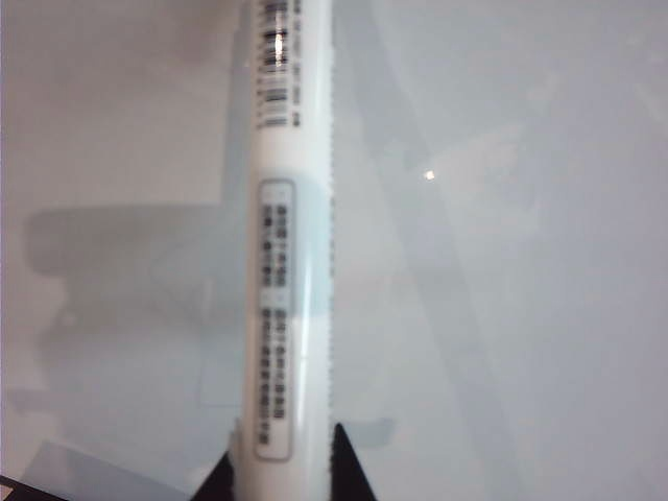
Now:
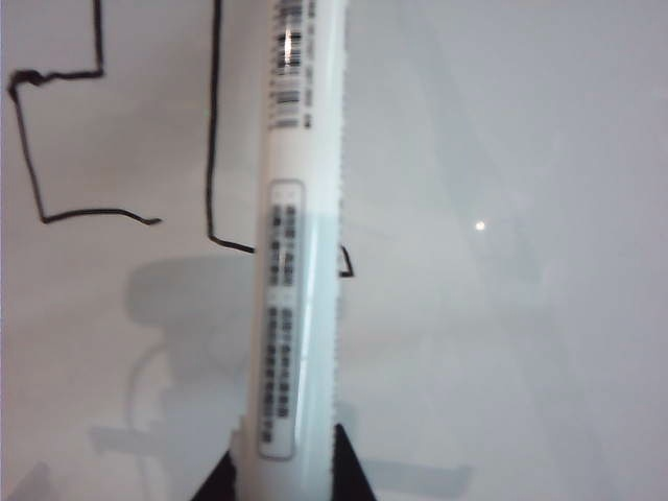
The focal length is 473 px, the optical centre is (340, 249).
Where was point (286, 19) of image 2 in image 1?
moved
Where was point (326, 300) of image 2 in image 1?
moved
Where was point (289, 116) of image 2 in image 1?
moved
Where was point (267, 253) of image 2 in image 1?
moved
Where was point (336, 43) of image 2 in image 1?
moved
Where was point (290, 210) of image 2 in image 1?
moved
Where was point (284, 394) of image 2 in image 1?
moved
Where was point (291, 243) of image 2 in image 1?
moved
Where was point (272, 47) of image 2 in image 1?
moved
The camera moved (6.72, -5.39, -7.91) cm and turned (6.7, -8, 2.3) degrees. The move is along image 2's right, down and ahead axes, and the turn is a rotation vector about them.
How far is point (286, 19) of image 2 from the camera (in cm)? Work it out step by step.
In image 1: it moved, so can't triangulate
Depth by eye ≈ 7.6 cm
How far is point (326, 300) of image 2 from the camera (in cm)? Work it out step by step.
In image 1: it moved, so can't triangulate
Depth by eye ≈ 7.8 cm
